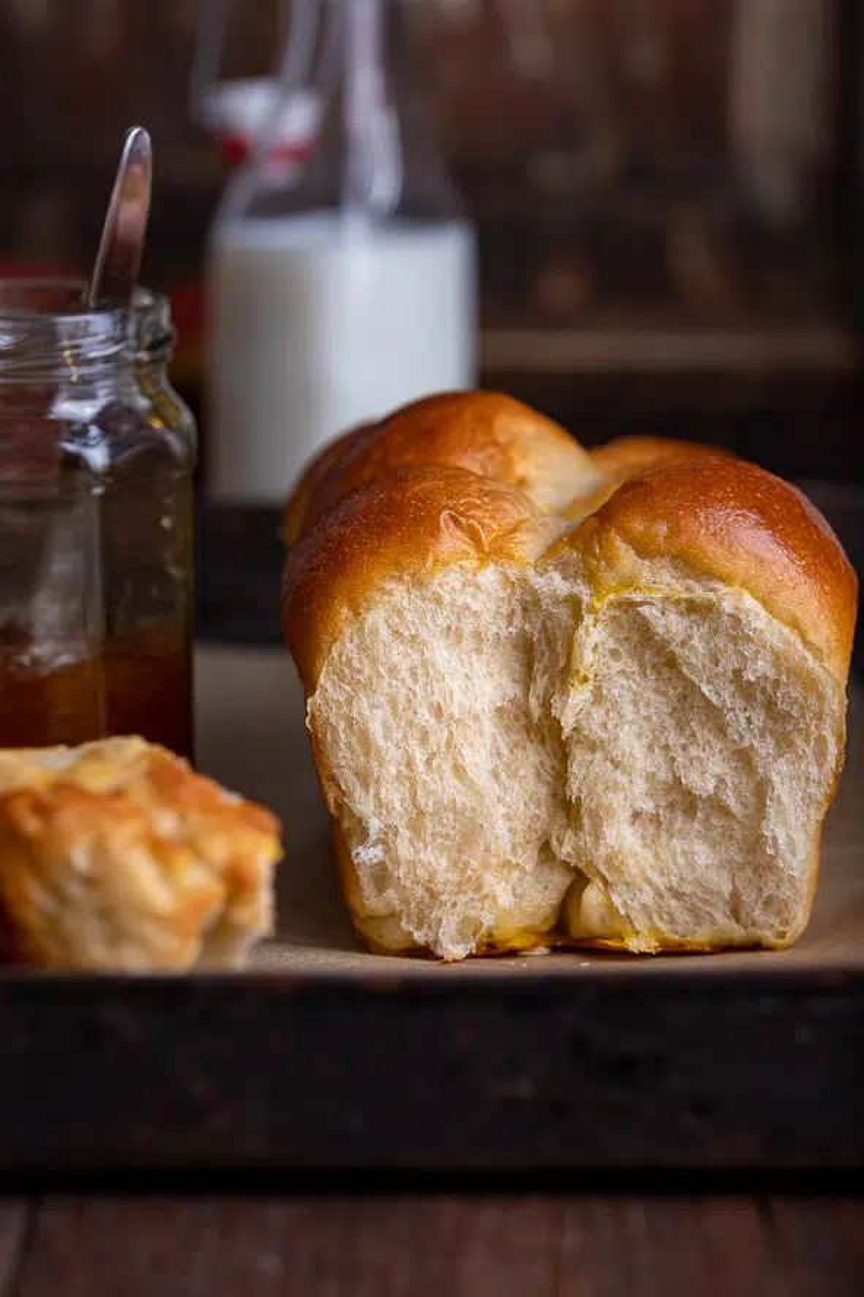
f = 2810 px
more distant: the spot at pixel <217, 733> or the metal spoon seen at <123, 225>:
the spot at pixel <217, 733>
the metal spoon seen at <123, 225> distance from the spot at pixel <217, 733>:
16.0 centimeters
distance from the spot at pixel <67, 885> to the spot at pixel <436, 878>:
10.4 centimeters
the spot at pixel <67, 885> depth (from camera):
52.2 centimeters
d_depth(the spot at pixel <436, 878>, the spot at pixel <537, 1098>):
8.5 centimeters
